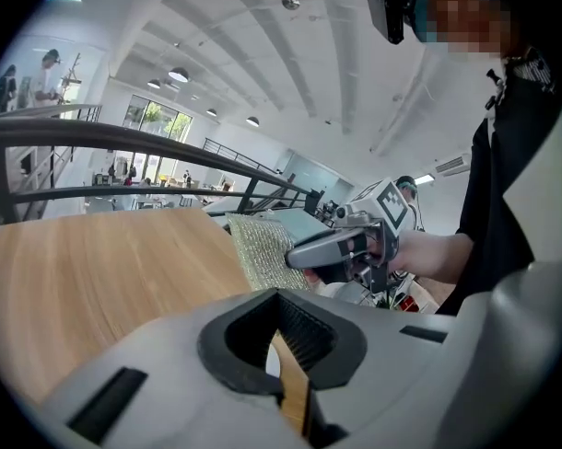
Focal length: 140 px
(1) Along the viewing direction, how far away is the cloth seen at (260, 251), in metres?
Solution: 0.141 m
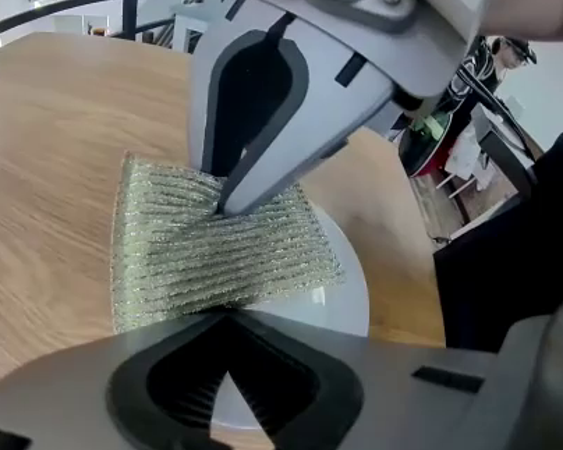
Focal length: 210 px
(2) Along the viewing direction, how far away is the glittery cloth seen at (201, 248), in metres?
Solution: 0.099 m
